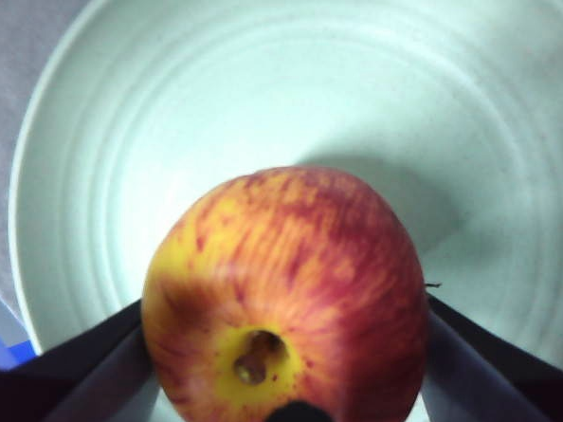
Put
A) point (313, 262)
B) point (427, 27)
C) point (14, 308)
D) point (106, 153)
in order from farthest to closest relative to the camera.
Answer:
point (14, 308) → point (106, 153) → point (427, 27) → point (313, 262)

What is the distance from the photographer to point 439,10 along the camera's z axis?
122mm

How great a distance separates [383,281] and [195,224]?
0.127ft

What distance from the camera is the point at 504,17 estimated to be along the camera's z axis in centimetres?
11.8

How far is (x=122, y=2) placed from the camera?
0.14 metres

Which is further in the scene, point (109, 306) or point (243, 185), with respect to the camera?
point (109, 306)

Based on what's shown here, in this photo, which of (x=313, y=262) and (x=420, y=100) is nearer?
(x=313, y=262)

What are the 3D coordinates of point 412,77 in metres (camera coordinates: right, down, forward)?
(0.040, -0.041, 0.129)

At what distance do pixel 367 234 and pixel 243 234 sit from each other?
0.02 m

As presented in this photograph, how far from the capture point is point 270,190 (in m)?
0.09

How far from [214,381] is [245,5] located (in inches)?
4.39

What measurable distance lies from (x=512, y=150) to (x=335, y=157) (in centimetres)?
5.3

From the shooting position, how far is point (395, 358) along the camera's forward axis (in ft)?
0.27

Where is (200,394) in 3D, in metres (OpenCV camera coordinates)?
(-0.017, 0.039, 0.091)

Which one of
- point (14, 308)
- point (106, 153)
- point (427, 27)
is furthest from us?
point (14, 308)

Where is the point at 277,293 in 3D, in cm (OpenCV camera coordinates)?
(-0.1, 1.5, 7.8)

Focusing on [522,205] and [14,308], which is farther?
[14,308]

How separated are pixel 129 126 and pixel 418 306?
0.11m

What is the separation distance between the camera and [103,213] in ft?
0.51

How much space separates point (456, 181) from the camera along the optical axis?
0.13m

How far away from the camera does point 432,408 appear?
0.353 ft

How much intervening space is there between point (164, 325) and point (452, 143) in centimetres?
9.7

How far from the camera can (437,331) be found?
103 millimetres
